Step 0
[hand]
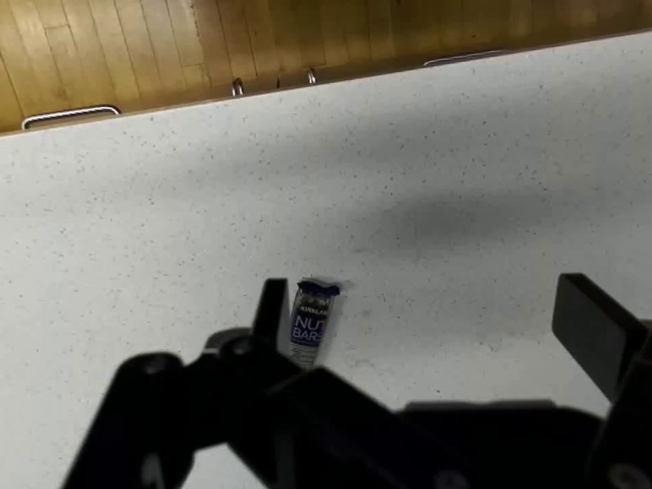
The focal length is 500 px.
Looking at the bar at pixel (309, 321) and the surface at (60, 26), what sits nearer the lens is the bar at pixel (309, 321).
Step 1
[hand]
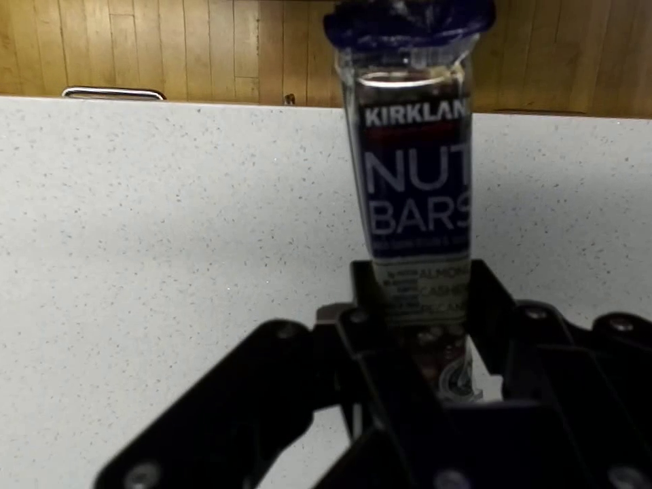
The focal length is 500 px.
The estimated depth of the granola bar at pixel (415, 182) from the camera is 14.0 centimetres.
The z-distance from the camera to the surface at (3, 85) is 124.2 centimetres.
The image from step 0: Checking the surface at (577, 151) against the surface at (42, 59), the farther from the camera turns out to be the surface at (42, 59).
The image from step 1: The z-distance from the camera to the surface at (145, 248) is 42.0 centimetres.
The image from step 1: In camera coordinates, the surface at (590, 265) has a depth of 41.8 centimetres.
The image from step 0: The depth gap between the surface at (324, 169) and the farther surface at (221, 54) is 77.1 centimetres.
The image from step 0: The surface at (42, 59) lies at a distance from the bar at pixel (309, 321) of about 110.5 centimetres.
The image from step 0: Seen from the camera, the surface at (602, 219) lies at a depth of 48.2 centimetres.
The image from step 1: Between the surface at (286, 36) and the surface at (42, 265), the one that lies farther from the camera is the surface at (286, 36).
